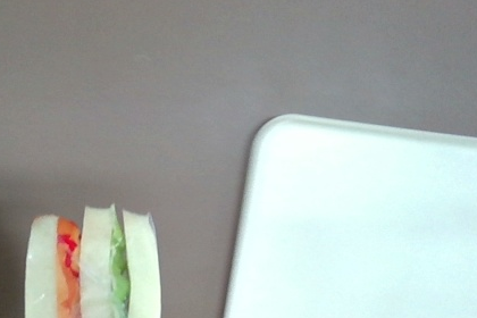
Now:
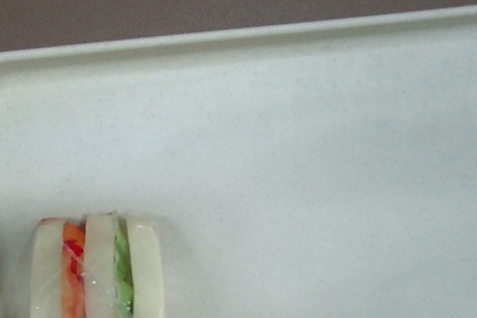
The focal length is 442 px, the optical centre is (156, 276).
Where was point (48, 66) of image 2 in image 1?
[306, 124]
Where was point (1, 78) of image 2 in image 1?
[285, 125]
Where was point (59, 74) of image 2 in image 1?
[309, 128]
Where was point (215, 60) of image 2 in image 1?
[375, 138]
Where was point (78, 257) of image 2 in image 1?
moved
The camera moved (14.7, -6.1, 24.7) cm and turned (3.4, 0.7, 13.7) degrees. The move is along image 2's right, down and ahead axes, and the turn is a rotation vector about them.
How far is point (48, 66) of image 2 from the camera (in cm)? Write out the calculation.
In image 1: (306, 124)
Lens distortion: small
Without the rotation = (306, 124) rotated by (-3.4, -0.7, -13.7) degrees = (261, 123)
Parallax in x = 261 - 48 = 213 px
Pixels from centre = 261 - 156 = 105 px
Depth = (focal length * move right - pixels from centre * move ahead) / parallax = (442 * 14.7 - 105 * 24.7) / 213 = (6497.4 - 2593.5) / 213 = 3903.9 / 213 = 18.3 cm
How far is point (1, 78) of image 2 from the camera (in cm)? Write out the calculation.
In image 1: (285, 125)
Lens distortion: small
Without the rotation = (285, 125) rotated by (-3.4, -0.7, -13.7) degrees = (241, 129)
Parallax in x = 241 - 1 = 240 px
Pixels from centre = 241 - 156 = 85 px
Depth = (focal length * move right - pixels from centre * move ahead) / parallax = (442 * 14.7 - 85 * 24.7) / 240 = (6497.4 - 2099.5) / 240 = 4397.9 / 240 = 18.3 cm
